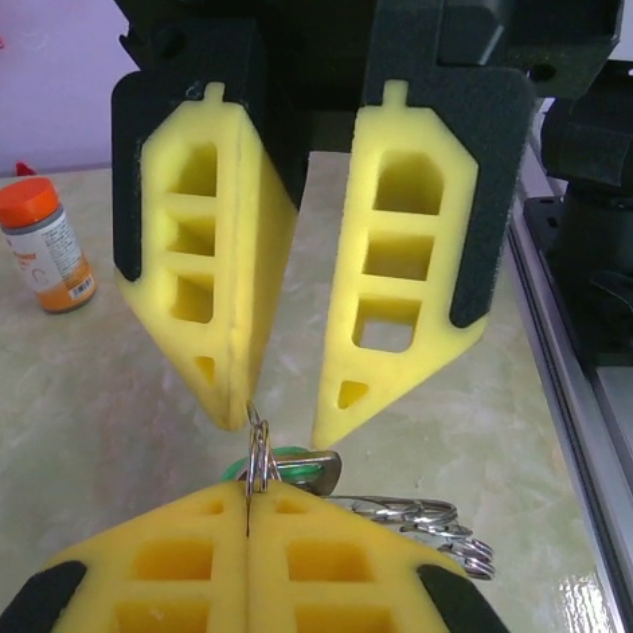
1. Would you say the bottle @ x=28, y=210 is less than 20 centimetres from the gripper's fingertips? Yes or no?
No
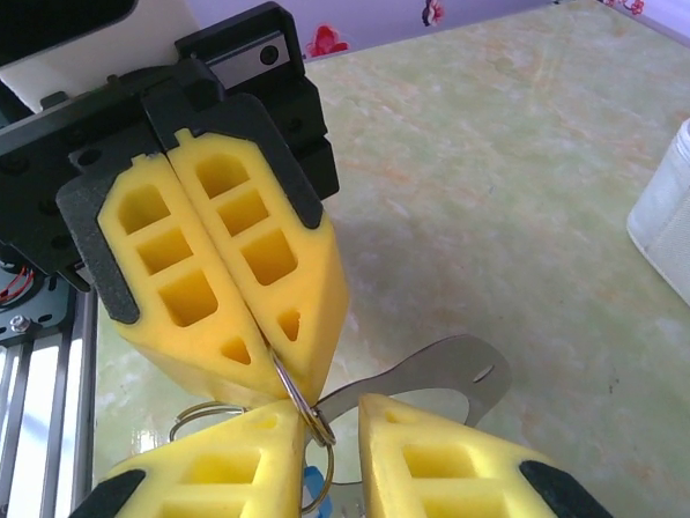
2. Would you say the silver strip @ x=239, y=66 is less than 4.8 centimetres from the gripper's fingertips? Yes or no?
No
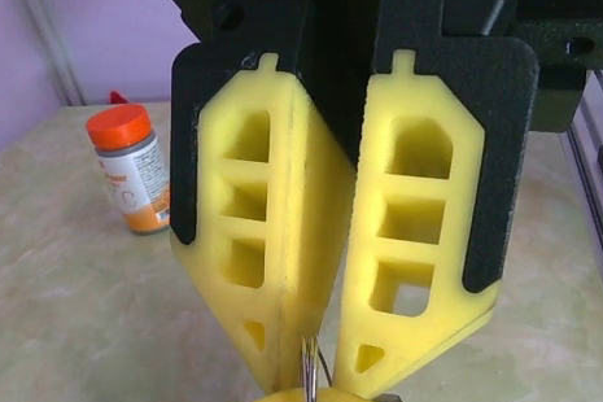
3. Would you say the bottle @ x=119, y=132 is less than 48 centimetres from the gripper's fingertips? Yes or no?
Yes
